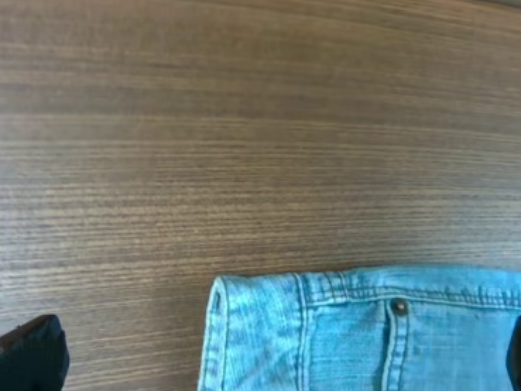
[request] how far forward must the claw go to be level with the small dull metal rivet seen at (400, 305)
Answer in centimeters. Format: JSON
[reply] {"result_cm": 11.0}
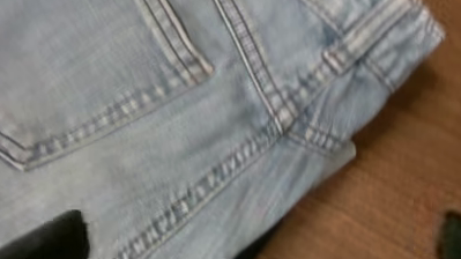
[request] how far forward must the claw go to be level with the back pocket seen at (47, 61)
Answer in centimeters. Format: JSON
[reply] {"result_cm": 11.7}
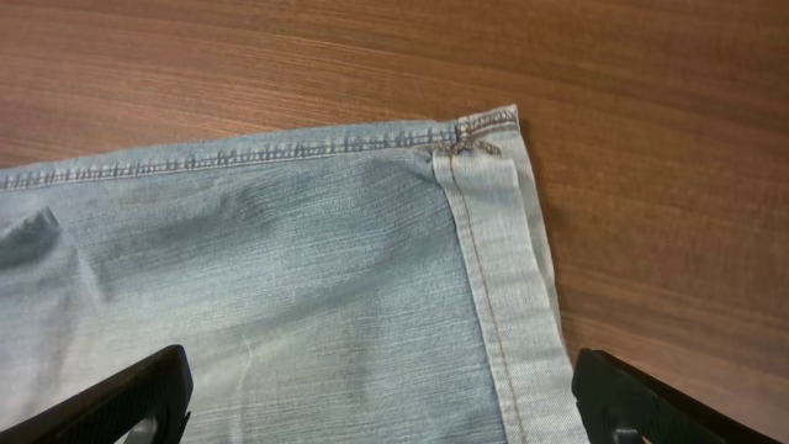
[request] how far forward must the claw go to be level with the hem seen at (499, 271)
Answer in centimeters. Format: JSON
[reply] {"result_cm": 10.5}
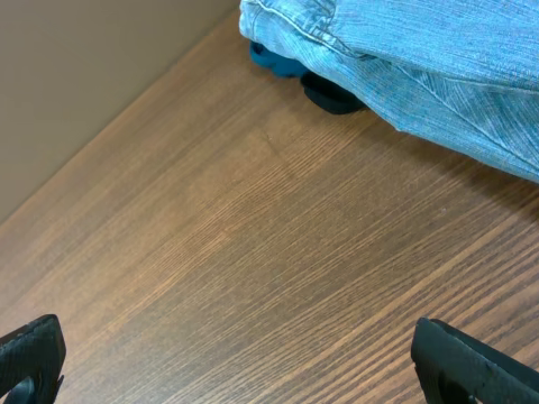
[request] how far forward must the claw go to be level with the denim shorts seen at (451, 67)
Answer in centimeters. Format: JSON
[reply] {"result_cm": 12.7}
